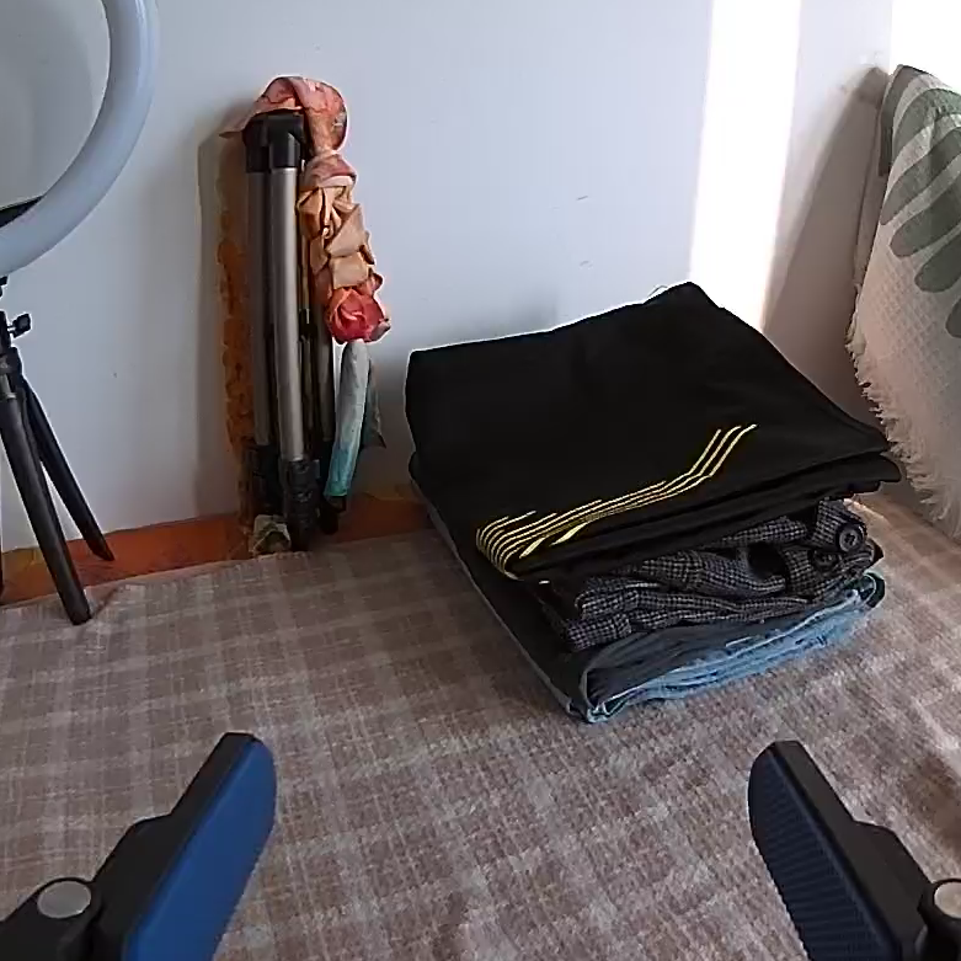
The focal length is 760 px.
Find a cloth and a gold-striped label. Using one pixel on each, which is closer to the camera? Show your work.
Cloth: at (635, 432), depth ≈ 45.6 cm
Gold-striped label: at (512, 538), depth ≈ 36.5 cm
Depths: 36.5 < 45.6
Answer: gold-striped label
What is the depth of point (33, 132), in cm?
37.6
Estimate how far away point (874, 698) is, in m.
0.419
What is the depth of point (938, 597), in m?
0.512
